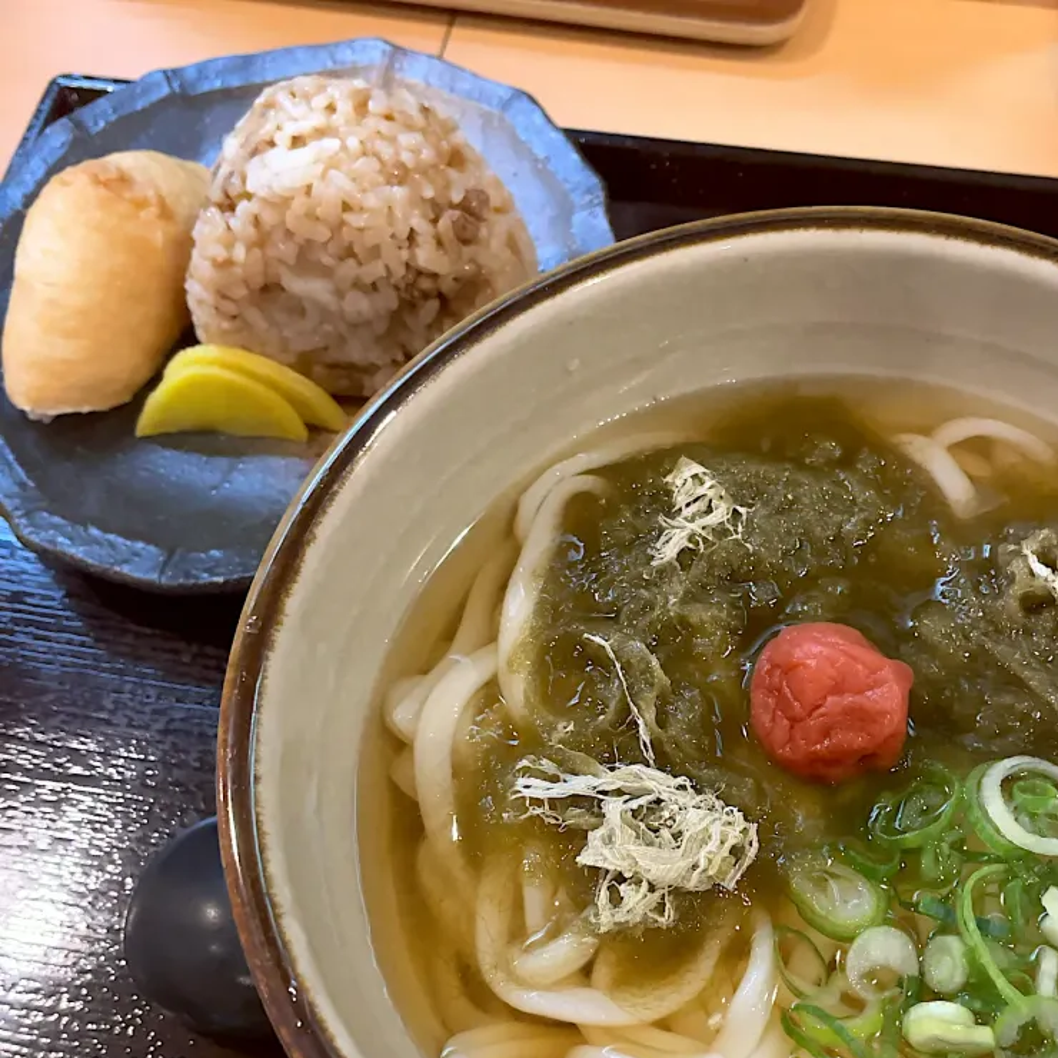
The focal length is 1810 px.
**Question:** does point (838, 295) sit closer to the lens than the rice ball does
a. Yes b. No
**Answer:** a

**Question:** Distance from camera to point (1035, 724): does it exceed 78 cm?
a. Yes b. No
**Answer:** b

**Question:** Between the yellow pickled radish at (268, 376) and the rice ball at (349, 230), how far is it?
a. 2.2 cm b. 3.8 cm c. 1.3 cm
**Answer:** b

